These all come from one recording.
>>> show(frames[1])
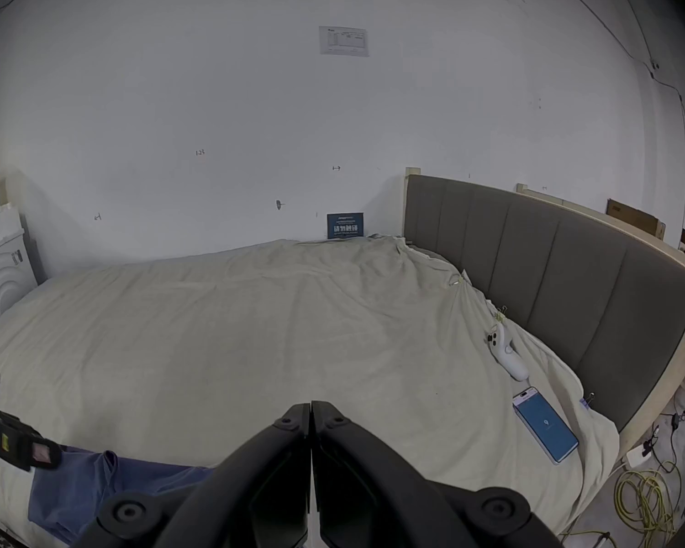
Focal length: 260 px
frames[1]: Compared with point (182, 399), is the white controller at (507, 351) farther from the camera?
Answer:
Yes
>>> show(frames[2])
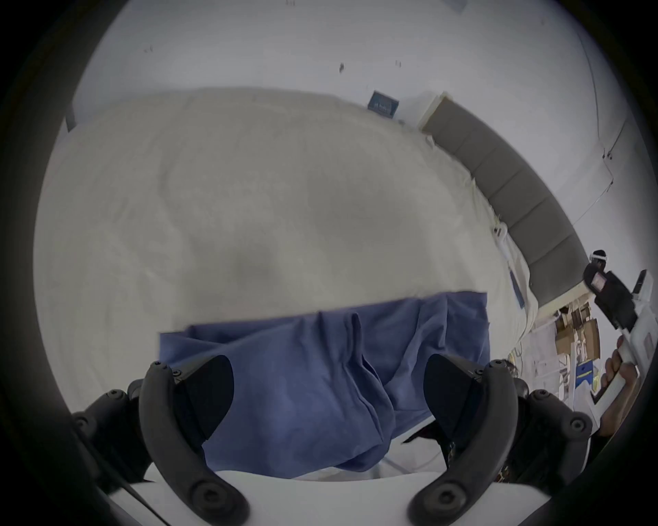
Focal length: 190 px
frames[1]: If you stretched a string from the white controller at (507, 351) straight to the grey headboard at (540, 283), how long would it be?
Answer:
About 16.7 cm
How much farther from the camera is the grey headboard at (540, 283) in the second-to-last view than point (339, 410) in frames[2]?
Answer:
29.4 cm
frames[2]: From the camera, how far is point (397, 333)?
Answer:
About 23.3 cm
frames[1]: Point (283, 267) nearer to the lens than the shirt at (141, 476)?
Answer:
No
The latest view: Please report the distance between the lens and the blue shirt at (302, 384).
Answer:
About 16.8 cm
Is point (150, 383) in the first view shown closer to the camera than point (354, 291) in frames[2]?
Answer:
No
